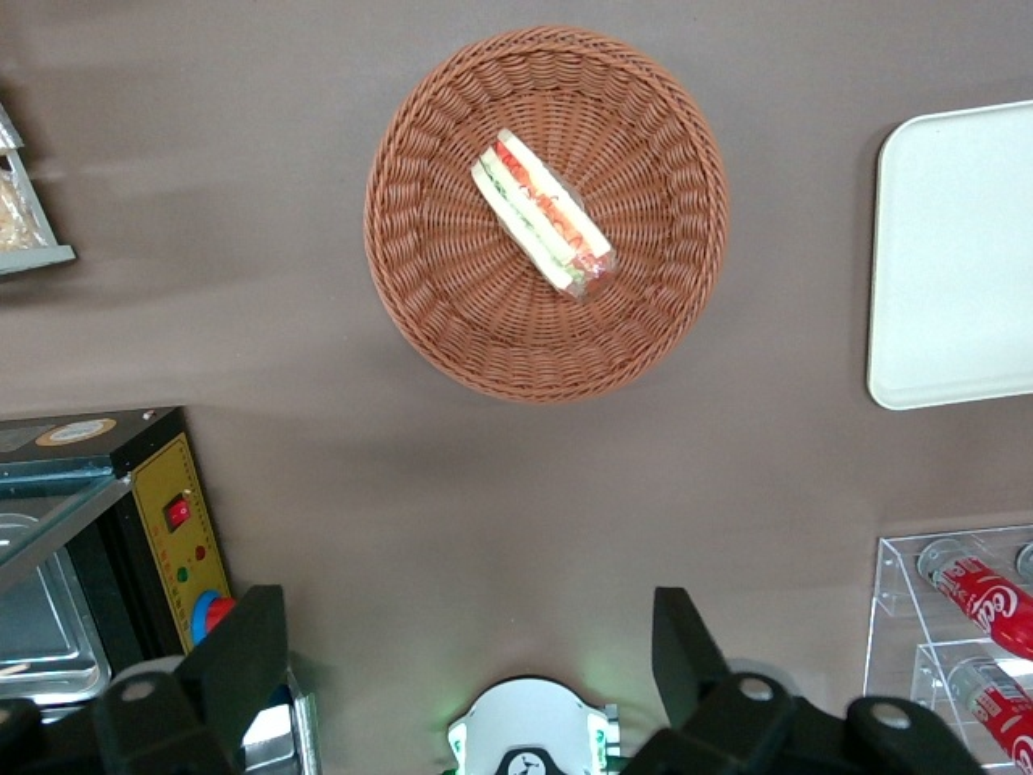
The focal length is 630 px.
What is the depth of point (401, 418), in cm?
61.5
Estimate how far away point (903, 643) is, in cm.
70.6
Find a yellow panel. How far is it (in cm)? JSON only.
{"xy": [170, 527], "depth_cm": 56.7}
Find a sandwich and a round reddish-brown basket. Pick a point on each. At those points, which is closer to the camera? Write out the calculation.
Sandwich: pixel (539, 213), depth: about 45.9 cm
Round reddish-brown basket: pixel (436, 309), depth: about 55.5 cm
Comparison: 45.9 < 55.5
Closer: sandwich
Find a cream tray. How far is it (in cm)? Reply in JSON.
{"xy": [951, 260], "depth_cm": 56.8}
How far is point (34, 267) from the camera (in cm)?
53.6
